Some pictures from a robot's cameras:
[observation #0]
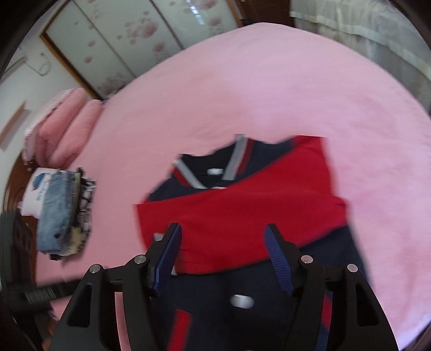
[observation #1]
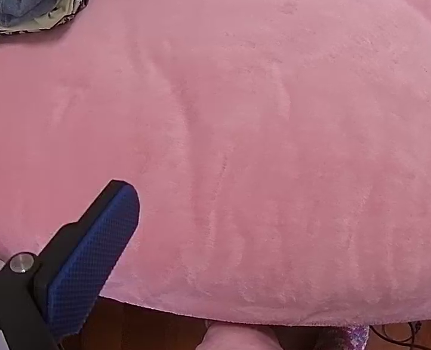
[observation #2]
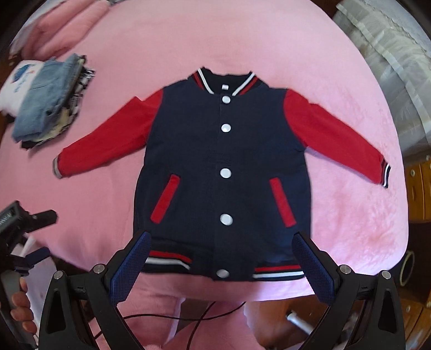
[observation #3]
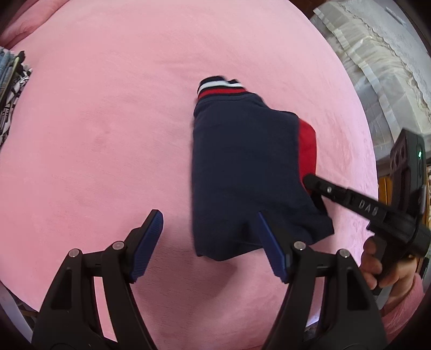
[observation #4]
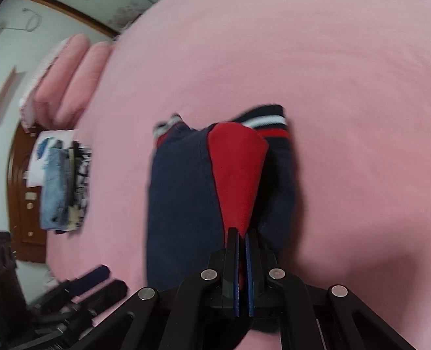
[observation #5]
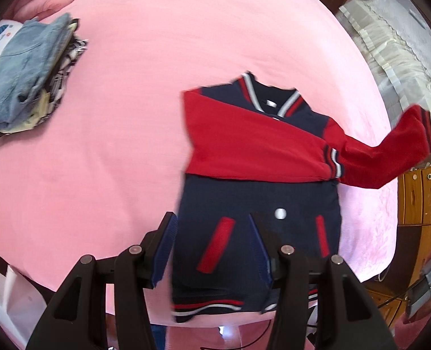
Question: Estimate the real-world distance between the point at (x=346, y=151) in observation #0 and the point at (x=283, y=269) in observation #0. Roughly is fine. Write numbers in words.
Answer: twenty-two centimetres

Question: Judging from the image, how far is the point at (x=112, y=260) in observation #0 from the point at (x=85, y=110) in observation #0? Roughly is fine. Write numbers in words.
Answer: one hundred forty-nine centimetres

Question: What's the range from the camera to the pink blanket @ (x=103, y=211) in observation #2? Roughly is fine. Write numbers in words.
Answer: thirty centimetres

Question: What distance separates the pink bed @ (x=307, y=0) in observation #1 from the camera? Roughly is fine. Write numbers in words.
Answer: fifty-two centimetres

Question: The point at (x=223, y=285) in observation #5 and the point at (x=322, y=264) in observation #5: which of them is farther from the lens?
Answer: the point at (x=223, y=285) in observation #5

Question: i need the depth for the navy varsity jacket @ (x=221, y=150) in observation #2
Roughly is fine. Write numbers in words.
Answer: thirty centimetres

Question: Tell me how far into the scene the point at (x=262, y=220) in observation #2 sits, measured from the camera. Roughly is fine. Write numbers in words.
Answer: twenty-seven centimetres

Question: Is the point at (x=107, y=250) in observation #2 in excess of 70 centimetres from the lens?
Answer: no

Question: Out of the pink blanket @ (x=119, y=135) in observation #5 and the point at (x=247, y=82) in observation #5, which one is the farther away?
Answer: the point at (x=247, y=82) in observation #5

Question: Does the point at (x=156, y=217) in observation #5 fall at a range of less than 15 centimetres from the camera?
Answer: no

